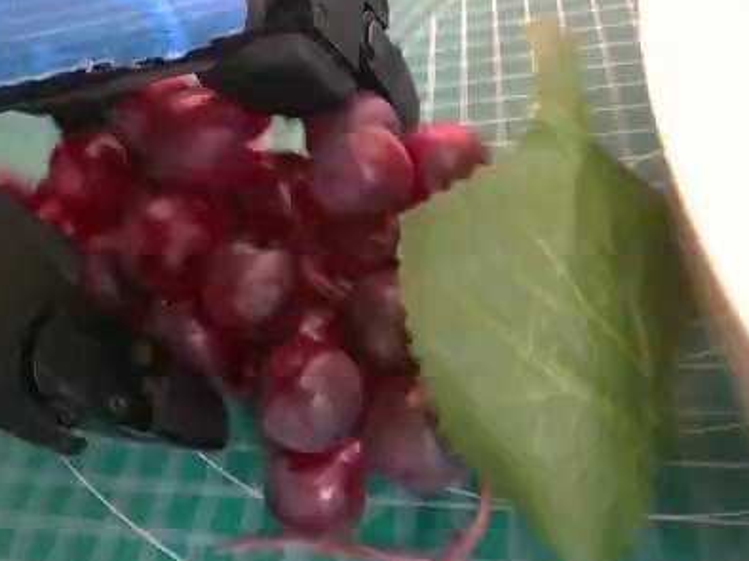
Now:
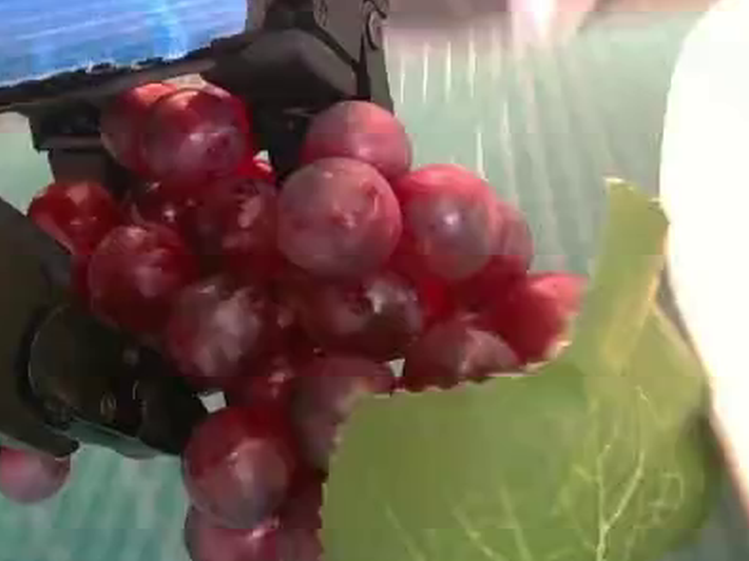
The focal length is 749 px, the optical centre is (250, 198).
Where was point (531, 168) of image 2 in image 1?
out of view
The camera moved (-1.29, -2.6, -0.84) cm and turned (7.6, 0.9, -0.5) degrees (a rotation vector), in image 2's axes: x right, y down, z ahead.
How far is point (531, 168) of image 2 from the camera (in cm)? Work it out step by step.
In image 1: out of view, so can't triangulate
Estimated depth ≈ 26.9 cm
